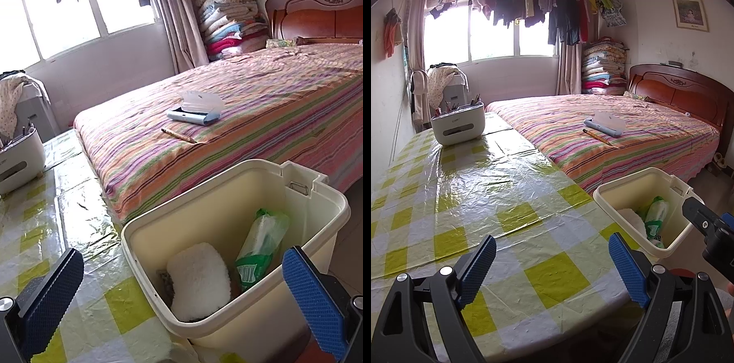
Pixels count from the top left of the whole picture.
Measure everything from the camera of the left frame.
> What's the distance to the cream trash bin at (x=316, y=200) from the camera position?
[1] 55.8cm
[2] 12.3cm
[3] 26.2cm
3
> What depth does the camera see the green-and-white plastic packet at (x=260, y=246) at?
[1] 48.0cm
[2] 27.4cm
2
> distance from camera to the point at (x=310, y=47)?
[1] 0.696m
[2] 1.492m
2
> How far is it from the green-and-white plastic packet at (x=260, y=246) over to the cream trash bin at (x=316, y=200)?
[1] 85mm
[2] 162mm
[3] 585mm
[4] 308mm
1
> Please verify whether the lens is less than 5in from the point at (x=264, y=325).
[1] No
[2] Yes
1
